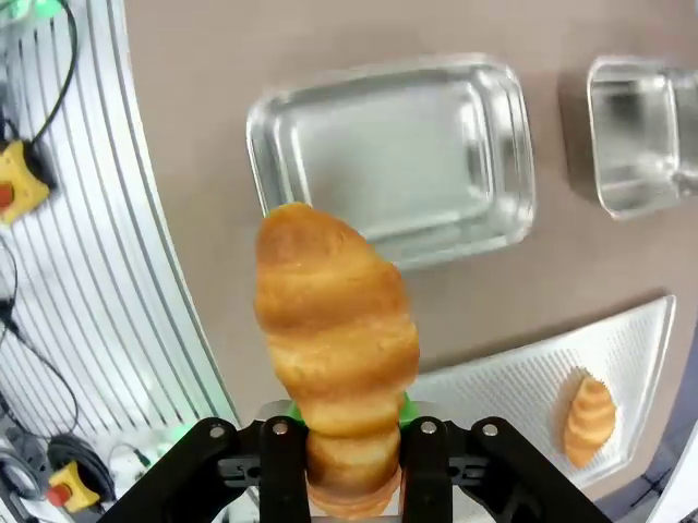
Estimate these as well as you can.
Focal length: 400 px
Q1. Is pixel (575, 133) further back in the scene than the bread seen at (336, 326)?
A1. yep

Q2. What's the distance from my viewpoint to pixel (394, 136), in cm? Roughly is fine. Leave out the unit.
A2. 29

Q3. What depth would a depth sensor at the camera report for pixel (549, 282), in cm? Roughly is fine. Leave out the unit.
A3. 35

